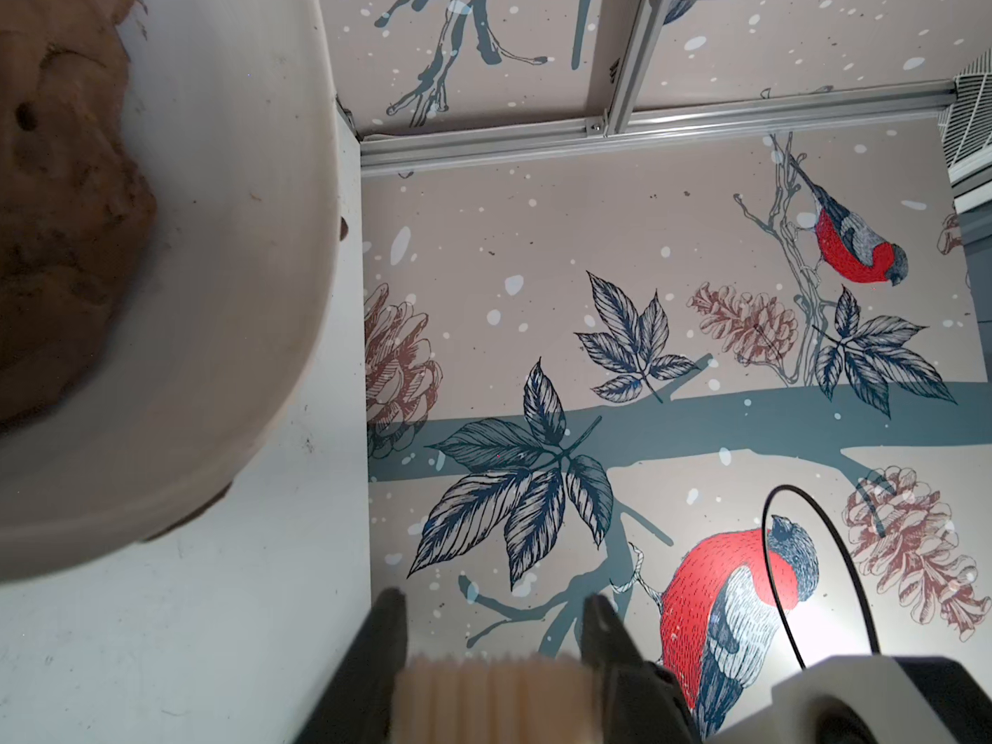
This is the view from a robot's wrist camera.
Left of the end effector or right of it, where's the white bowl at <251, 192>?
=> Left
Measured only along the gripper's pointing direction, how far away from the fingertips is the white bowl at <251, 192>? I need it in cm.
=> About 11.8 cm
